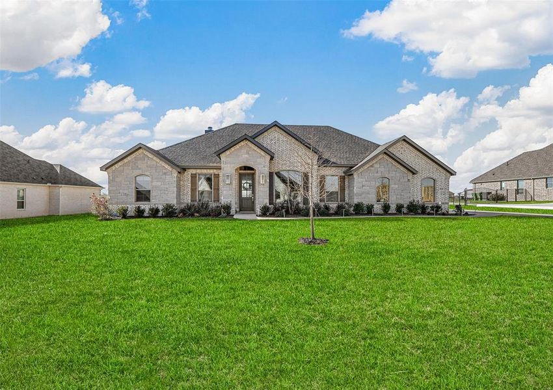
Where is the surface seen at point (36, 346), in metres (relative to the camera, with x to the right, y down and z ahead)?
(-3.60, 2.27, 5.24)

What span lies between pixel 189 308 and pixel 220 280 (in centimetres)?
162

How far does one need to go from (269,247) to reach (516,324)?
6.71m

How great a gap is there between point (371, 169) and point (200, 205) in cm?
1121

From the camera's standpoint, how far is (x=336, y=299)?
6.81 metres

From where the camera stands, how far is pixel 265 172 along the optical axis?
21641mm

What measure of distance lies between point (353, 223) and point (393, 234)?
2.88 metres

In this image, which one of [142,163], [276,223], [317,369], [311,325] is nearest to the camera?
[317,369]

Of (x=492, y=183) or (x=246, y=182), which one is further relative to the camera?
(x=492, y=183)

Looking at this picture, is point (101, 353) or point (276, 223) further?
point (276, 223)

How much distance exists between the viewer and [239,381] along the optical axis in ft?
14.1

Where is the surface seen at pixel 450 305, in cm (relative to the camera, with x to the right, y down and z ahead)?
(330, 209, 664)

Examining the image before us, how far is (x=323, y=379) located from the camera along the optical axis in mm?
4312

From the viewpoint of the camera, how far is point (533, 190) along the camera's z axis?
41812 millimetres

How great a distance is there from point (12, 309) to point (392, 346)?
686 cm

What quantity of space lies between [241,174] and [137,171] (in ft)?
21.5

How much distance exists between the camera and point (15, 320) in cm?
612

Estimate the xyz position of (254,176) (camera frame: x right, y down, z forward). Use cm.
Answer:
(-148, -122, 2309)

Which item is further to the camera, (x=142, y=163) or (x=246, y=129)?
(x=246, y=129)

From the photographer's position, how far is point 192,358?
15.8 feet

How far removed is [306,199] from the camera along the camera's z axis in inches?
936

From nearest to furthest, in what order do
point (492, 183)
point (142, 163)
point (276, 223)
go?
point (276, 223)
point (142, 163)
point (492, 183)

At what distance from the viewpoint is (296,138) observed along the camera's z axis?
23062 millimetres
